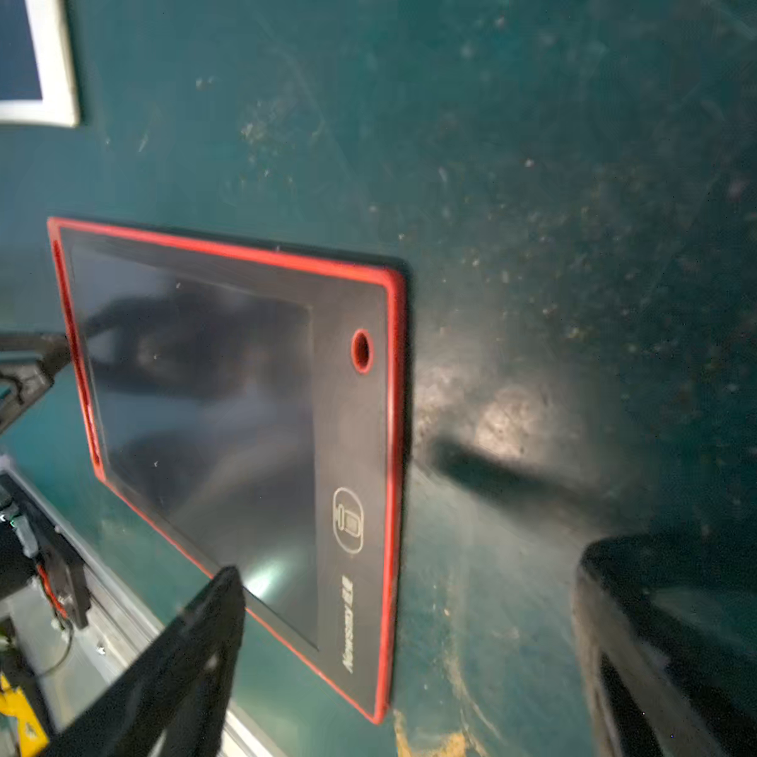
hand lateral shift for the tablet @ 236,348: left: 5.9 centimetres
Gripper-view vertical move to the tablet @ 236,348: up
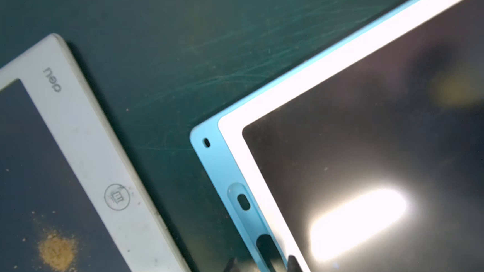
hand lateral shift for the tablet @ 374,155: right: 5.8 centimetres
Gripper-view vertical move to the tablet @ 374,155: up
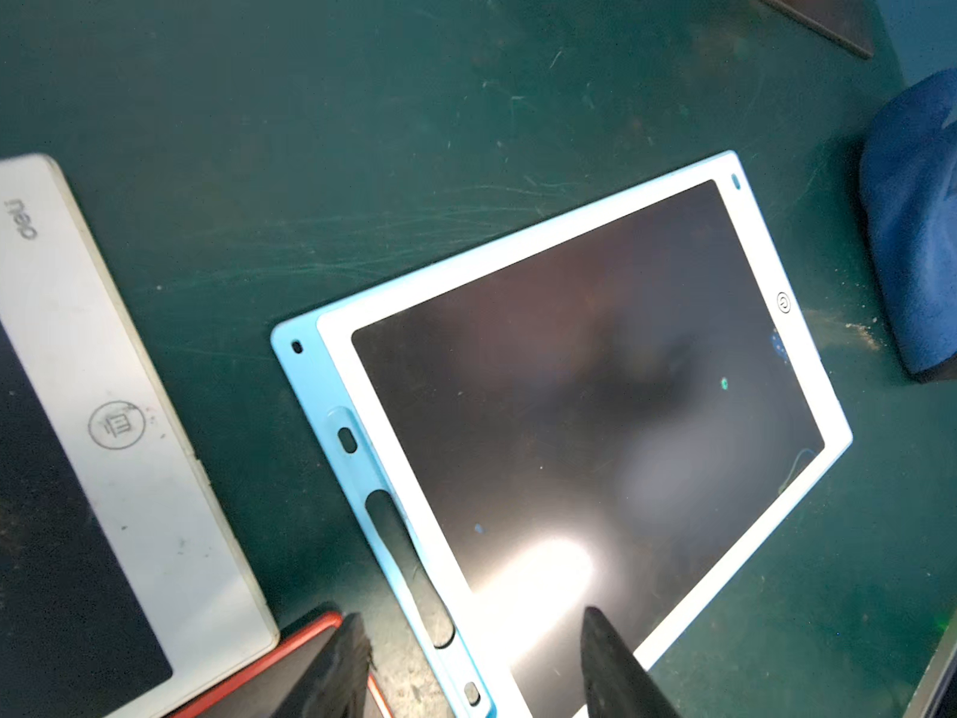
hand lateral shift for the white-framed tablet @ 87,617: left: 10.6 centimetres
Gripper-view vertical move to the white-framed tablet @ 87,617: down
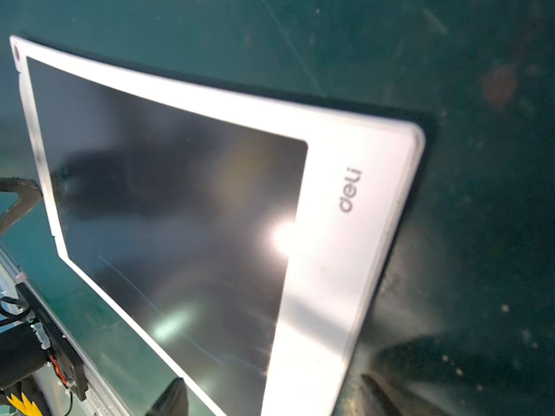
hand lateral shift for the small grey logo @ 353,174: right: 2.3 centimetres
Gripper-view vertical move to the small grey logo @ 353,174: up
